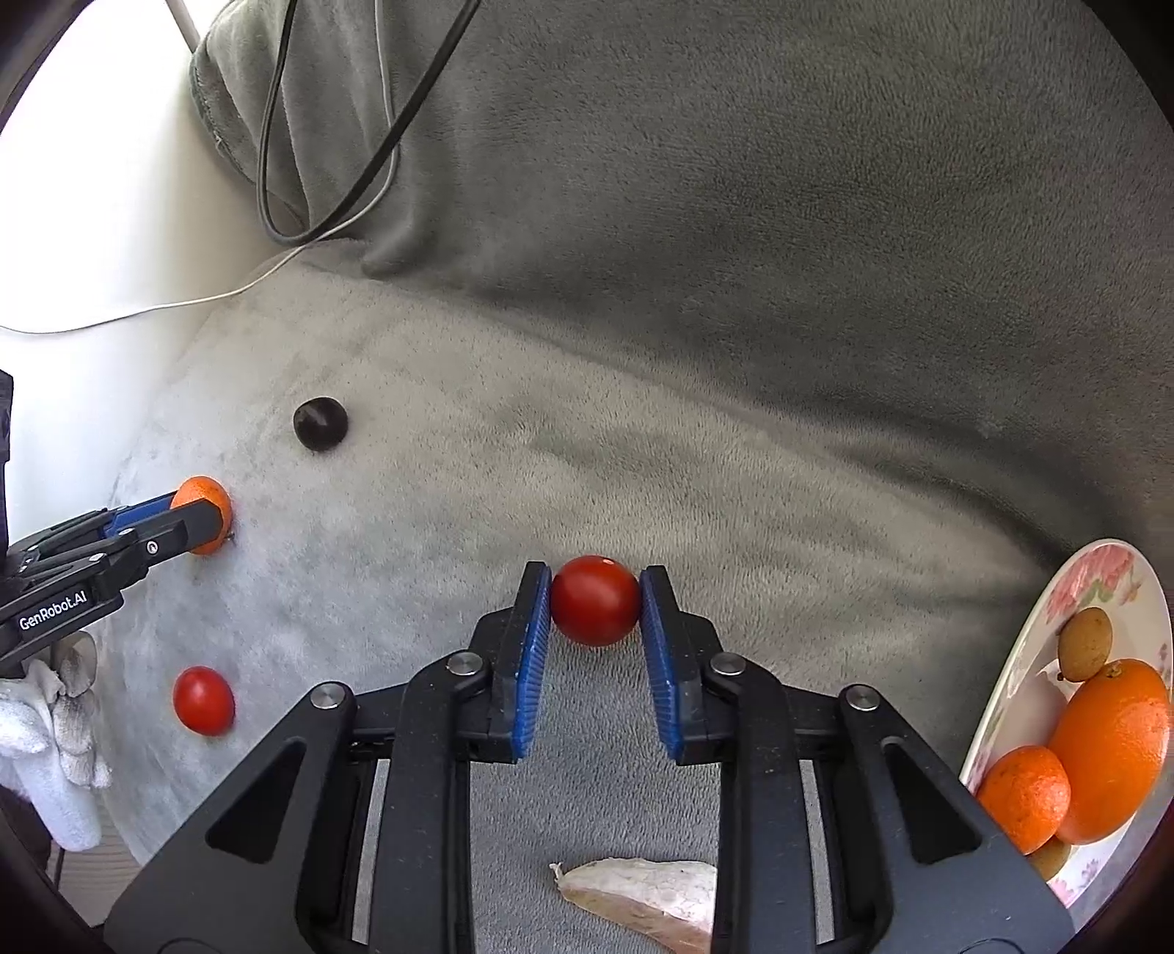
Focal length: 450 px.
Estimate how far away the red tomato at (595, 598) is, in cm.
11.9
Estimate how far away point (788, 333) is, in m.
0.14
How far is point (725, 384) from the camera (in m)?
0.17
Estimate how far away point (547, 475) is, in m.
0.15
